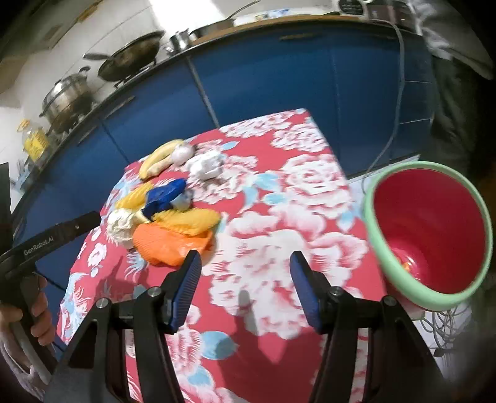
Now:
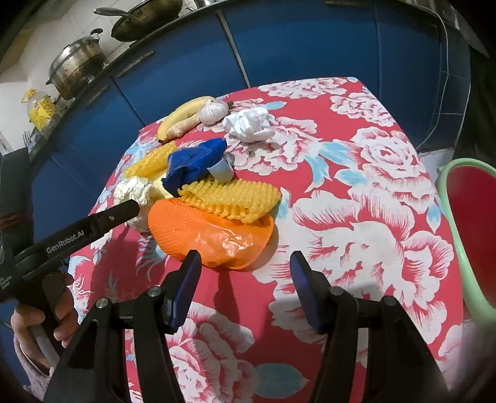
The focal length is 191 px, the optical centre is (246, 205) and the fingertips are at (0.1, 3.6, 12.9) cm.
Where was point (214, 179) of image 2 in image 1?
[177, 208]
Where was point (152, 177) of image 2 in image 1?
[135, 208]
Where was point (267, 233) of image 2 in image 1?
[205, 241]
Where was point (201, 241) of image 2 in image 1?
[166, 248]
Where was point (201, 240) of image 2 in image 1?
[165, 248]
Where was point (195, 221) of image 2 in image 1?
[162, 236]
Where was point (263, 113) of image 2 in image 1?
[214, 156]
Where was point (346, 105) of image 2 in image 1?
[286, 138]
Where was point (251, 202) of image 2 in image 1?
[195, 222]
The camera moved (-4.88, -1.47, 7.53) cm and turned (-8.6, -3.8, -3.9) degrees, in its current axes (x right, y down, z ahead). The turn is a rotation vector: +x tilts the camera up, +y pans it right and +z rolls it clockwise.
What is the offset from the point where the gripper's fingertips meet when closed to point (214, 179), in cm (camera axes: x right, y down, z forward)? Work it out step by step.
Same point in image 1: (177, 208)
Lens distortion: too large to triangulate
Estimated depth ≈ 19.0 cm
Right of the camera = (x - centre x) * depth / focal length = (214 - 246) * 19.0 / 191 = -3.2 cm
Down from the camera = (y - centre y) * depth / focal length = (179 - 205) * 19.0 / 191 = -2.6 cm
Offset = (right, down, depth) - fingertips = (-3.2, -2.6, 19.0) - (0.1, 3.6, 12.9) = (-3.3, -6.2, 6.1) cm
Between the fingers? no
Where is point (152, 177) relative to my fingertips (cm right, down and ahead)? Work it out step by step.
Same point in image 1: (135, 208)
Lens distortion: too large to triangulate
Estimated depth ≈ 22.0 cm
Right of the camera ≈ -12.0 cm
Down from the camera ≈ -3.6 cm
Offset = (right, down, depth) - fingertips = (-12.0, -3.6, 22.0) - (0.1, 3.6, 12.9) = (-12.1, -7.2, 9.1) cm
Between the fingers? no
